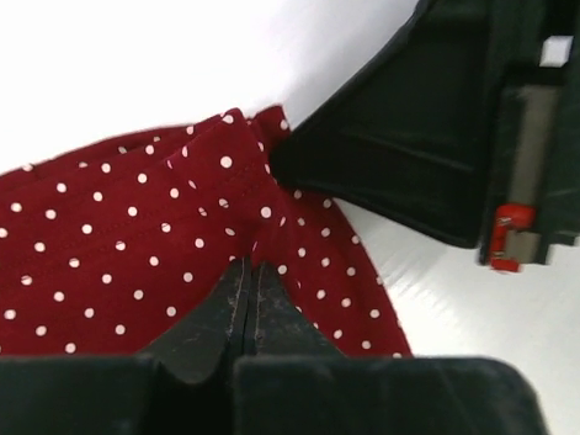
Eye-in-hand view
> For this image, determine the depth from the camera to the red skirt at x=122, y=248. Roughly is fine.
Approximately 7 in.
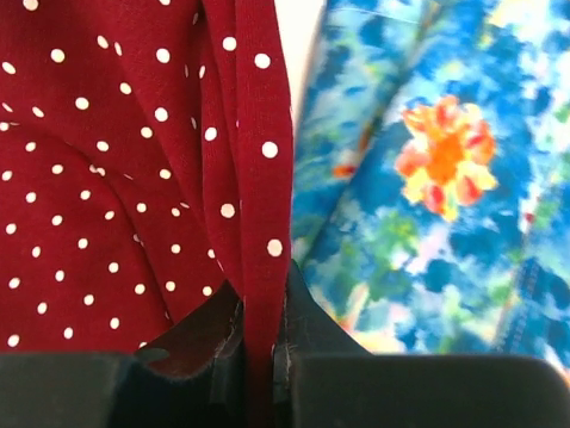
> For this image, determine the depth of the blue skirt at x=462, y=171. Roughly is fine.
Approximately 7 in.
